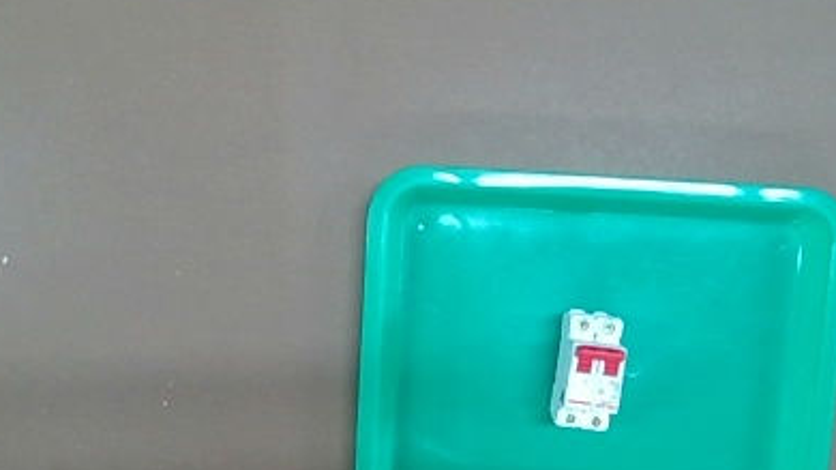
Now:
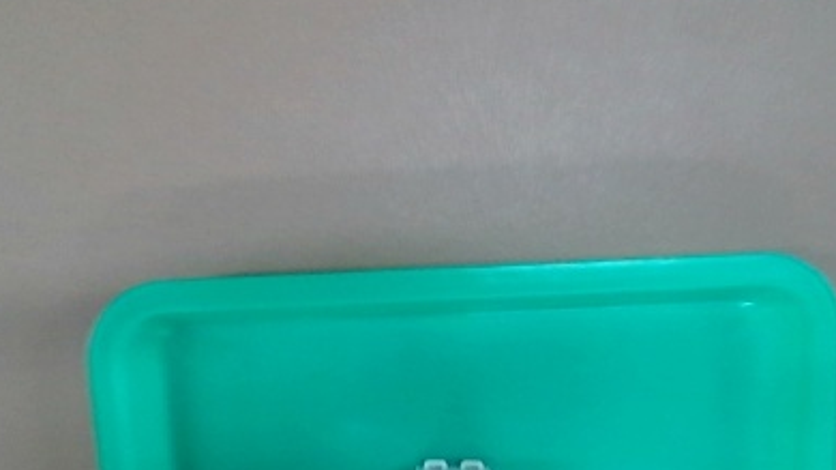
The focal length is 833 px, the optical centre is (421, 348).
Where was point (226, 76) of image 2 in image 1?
[476, 47]
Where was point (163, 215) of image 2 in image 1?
[423, 130]
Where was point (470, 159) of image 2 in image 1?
[623, 115]
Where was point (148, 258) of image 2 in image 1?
[409, 157]
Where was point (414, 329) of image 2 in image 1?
[574, 221]
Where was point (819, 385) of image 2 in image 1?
[835, 278]
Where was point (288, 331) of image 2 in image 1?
[492, 214]
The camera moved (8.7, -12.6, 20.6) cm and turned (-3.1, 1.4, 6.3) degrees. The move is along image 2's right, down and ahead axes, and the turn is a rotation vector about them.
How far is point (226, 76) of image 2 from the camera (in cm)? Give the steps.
In image 1: (476, 47)
Lens distortion: small
With the camera's turn undone = (476, 47) rotated by (3.1, -1.4, -6.3) degrees = (420, -8)
Parallax in x = 420 − 226 = 194 px
Pixels from centre = 420 − 421 = -1 px
Depth = (focal length × move right − pixels from centre × move ahead) ÷ parallax = (833 × 8.7 − (-1) × 20.6) ÷ 194 = (7247.1 − (-20.6)) ÷ 194 = 7267.7 ÷ 194 = 37.5 cm
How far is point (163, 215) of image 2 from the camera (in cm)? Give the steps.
In image 1: (423, 130)
Lens distortion: small
With the camera's turn undone = (423, 130) rotated by (3.1, -1.4, -6.3) degrees = (376, 83)
Parallax in x = 376 − 163 = 213 px
Pixels from centre = 376 − 421 = -45 px
Depth = (focal length × move right − pixels from centre × move ahead) ÷ parallax = (833 × 8.7 − (-45) × 20.6) ÷ 213 = (7247.1 − (-927)) ÷ 213 = 8174.1 ÷ 213 = 38.4 cm
